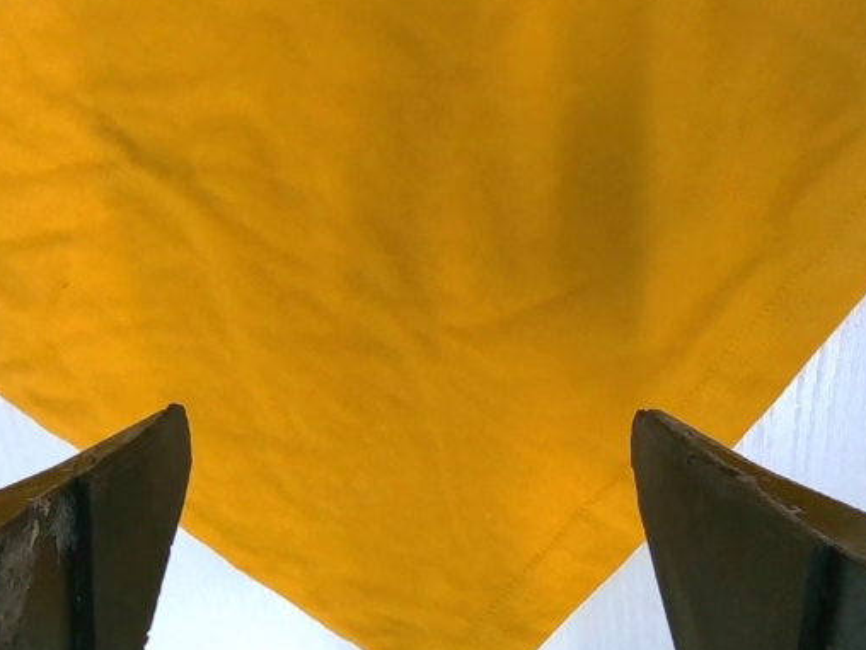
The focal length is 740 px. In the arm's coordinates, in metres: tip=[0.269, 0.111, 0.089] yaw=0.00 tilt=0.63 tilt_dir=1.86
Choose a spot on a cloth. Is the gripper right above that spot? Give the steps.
Cloth: pixel (399, 179)
Spot straight below the gripper: (463, 325)
Error right in the picture ≈ -0.019 m
Error up in the picture ≈ 0.042 m
Picture right, in the arm's axes = (cos(yaw), sin(yaw)) = (cos(0.00), sin(0.00)) = (1.000, 0.000)
Picture up, in the arm's axes = (-sin(yaw), cos(yaw)) = (0.000, 1.000)
Move = error right × picture right + error up × picture up = -0.019 × (1.000, 0.000) + 0.042 × (0.000, 1.000) = (-0.019, 0.042) m
Goal = tip + move = (0.269, 0.111) + (-0.019, 0.042) = (0.250, 0.153) m
Distance to move = √((-0.019)² + 0.042²) = 0.046 m
Lined up (within 0.02 m)? 0.046 ≥ 0.02, so no
